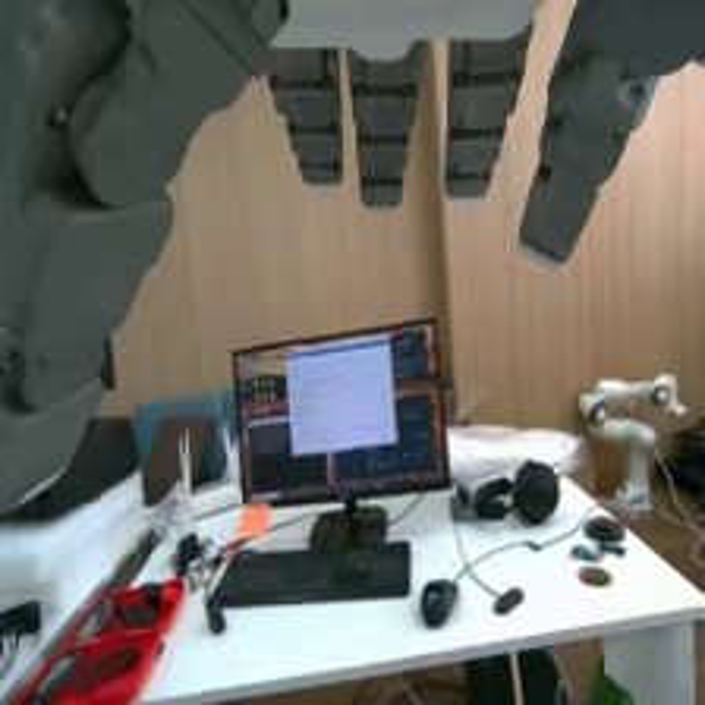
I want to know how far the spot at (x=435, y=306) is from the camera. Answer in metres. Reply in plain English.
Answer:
2.71 meters from the camera.
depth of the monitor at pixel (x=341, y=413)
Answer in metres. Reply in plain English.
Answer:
Depth: 1.10 meters.
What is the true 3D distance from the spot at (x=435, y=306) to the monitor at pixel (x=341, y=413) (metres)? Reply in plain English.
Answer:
Approximately 1.73 meters.
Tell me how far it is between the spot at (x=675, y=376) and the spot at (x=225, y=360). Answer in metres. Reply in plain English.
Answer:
Around 2.80 meters, point to point.
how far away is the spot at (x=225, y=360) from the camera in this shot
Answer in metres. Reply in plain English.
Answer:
Its depth is about 2.69 meters.
